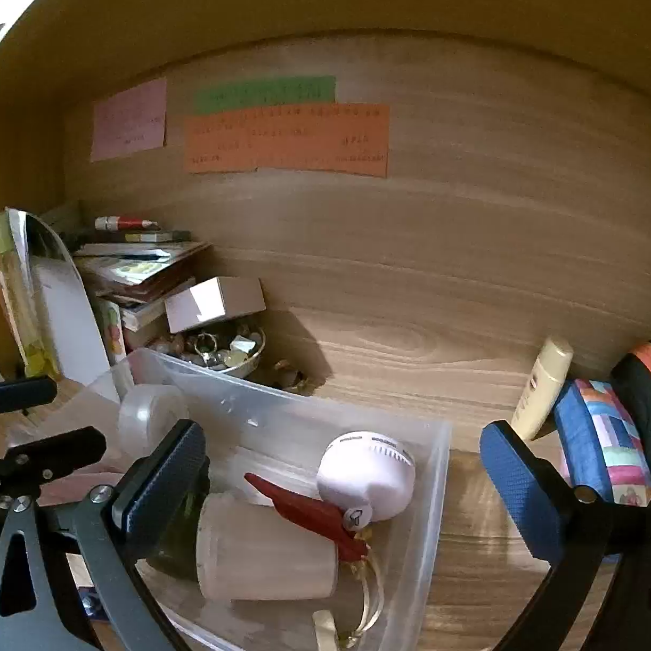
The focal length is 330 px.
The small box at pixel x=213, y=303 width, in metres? 0.037
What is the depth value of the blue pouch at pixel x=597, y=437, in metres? 0.187
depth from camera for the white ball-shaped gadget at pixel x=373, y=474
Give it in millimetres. 176
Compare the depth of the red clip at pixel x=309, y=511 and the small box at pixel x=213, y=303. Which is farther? small box
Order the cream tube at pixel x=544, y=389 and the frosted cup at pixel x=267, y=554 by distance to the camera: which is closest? frosted cup
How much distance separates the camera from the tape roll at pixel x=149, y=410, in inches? 7.9
